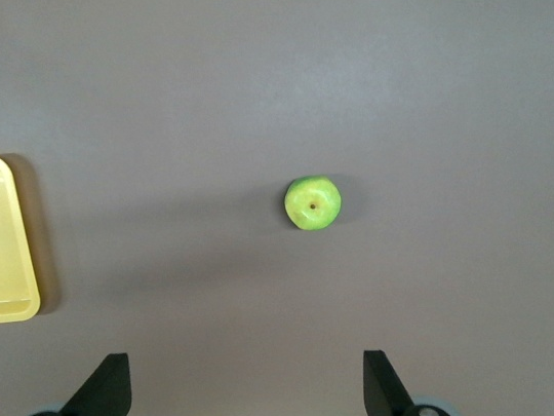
What's the additional depth of the green apple near <313, 202> compared with point <368, 401> (centimetres)? Around 41.1 centimeters.
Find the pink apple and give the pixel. This photo doesn't show any pink apple.
